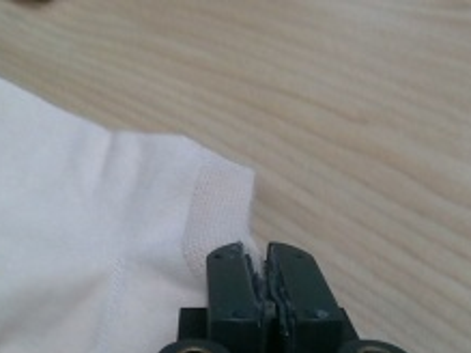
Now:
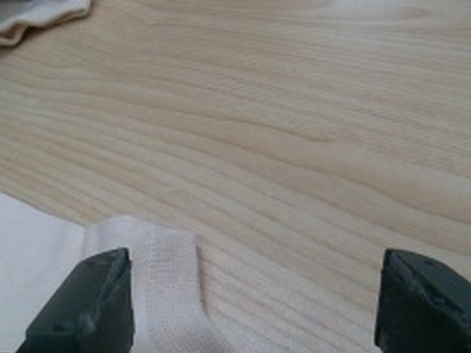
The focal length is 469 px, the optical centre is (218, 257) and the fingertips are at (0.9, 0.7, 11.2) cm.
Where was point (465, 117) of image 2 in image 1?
out of view
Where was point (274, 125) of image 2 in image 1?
[314, 101]
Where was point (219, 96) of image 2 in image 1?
[261, 64]
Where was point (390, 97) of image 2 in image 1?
[428, 87]
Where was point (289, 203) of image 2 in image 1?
[325, 178]
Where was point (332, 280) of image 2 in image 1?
[363, 257]
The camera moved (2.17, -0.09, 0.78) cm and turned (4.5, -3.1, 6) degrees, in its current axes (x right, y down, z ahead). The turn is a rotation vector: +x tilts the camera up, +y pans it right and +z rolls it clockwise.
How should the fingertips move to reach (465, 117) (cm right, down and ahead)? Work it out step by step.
Same point in image 1: out of view, so can't triangulate
Estimated depth ≈ 17.3 cm
Right of the camera = (x - centre x) · depth / focal length = (465 - 218) · 17.3 / 469 = 9.1 cm
Down from the camera = (y - centre y) · depth / focal length = (117 - 257) · 17.3 / 469 = -5.2 cm
Offset = (right, down, depth) - fingertips = (9.1, -5.2, 17.3) - (0.9, 0.7, 11.2) = (8.2, -5.9, 6.1) cm
Would the fingertips close on that exact spot? no
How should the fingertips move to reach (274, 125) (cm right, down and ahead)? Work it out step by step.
Same point in image 1: (314, 101)
Lens distortion: small
With the camera's turn undone = (314, 101) rotated by (-4.5, 3.1, -6) degrees = (323, 129)
Disparity in x = 323 - 274 = 49 px
Pixels from centre = 323 - 218 = 105 px
Depth = (focal length · move right - pixels from centre · move ahead) / disparity = (469 · 2.17 - 105 · 0.78) / 49 = (1017.73 - 81.9) / 49 = 935.83 / 49 = 19.1 cm
Right of the camera = (x - centre x) · depth / focal length = (274 - 218) · 19.1 / 469 = 2.3 cm
Down from the camera = (y - centre y) · depth / focal length = (125 - 257) · 19.1 / 469 = -5.4 cm
Offset = (right, down, depth) - fingertips = (2.3, -5.4, 19.1) - (0.9, 0.7, 11.2) = (1.4, -6.1, 7.9) cm
Would the fingertips close on that exact spot? no
